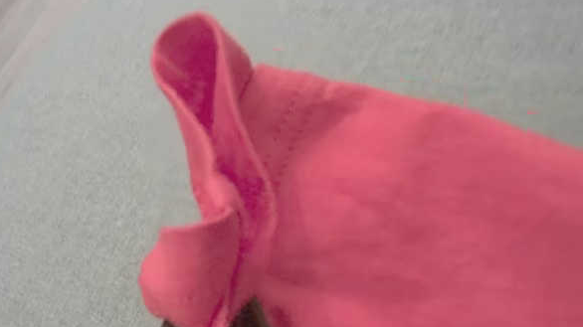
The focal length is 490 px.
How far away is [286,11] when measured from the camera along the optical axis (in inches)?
13.56

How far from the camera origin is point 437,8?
0.293 metres

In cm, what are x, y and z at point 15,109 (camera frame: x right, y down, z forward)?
(-24.2, -5.0, 41.7)

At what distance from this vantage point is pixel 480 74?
24.9 cm

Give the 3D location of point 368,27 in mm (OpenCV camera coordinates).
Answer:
(41, -74, 302)

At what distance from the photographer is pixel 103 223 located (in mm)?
275

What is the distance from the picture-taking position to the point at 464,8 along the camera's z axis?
285 millimetres

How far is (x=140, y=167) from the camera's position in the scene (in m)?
0.292

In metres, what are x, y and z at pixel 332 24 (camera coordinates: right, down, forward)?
(0.023, -0.080, 0.315)

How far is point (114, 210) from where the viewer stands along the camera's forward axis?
0.277m

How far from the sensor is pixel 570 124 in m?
0.214

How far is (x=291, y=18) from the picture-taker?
336 millimetres
